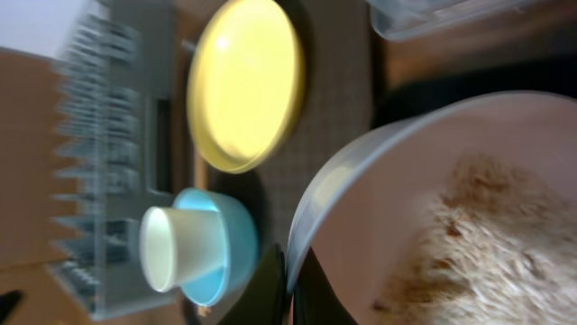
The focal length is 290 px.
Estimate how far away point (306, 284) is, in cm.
6.9
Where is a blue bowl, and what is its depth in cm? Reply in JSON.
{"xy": [205, 290], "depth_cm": 29.7}
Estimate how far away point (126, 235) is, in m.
0.407
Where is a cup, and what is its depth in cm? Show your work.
Pixel: (183, 248)
Opposite edges: (182, 209), (182, 283)
Span in pixels = 283 - 209 = 74 px
Real span: about 6.6 cm
Depth = focal length * real span / span in pixels = 290 * 6.6 / 74 = 25.9 cm
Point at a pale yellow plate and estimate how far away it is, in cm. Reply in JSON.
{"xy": [247, 69], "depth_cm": 31.3}
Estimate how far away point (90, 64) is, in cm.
59.0
